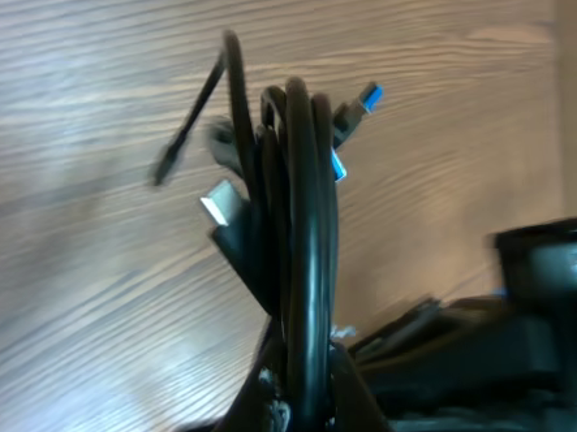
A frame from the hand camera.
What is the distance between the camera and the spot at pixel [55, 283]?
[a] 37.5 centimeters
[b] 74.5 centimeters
[a]
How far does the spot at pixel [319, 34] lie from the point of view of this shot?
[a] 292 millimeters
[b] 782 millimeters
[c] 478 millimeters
[c]
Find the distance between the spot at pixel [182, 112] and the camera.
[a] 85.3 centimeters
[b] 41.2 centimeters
[b]
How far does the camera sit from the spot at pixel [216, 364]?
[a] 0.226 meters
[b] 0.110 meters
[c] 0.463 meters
[c]
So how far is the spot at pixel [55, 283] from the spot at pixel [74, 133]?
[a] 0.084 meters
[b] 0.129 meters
[b]
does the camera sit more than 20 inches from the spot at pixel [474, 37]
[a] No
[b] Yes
[b]
